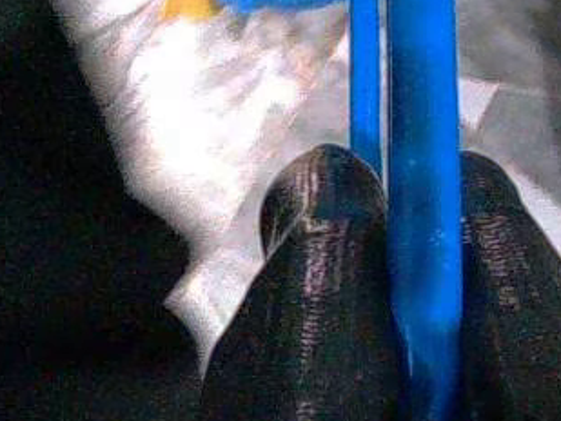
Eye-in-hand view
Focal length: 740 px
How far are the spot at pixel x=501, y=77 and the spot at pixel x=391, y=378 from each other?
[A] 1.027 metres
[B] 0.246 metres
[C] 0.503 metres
[A] 1.027 metres
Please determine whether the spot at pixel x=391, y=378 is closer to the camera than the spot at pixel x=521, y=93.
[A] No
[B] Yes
[B] Yes
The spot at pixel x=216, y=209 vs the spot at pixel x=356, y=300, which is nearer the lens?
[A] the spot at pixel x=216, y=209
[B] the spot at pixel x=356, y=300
[B] the spot at pixel x=356, y=300
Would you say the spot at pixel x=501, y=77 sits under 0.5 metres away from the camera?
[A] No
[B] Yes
[A] No
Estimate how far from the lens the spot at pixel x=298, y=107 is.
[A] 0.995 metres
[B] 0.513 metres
[A] 0.995 metres
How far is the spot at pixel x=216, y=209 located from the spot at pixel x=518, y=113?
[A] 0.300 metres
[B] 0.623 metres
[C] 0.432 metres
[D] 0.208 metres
[C] 0.432 metres
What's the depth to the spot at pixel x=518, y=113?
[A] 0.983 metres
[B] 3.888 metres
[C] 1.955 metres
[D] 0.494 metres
[A] 0.983 metres
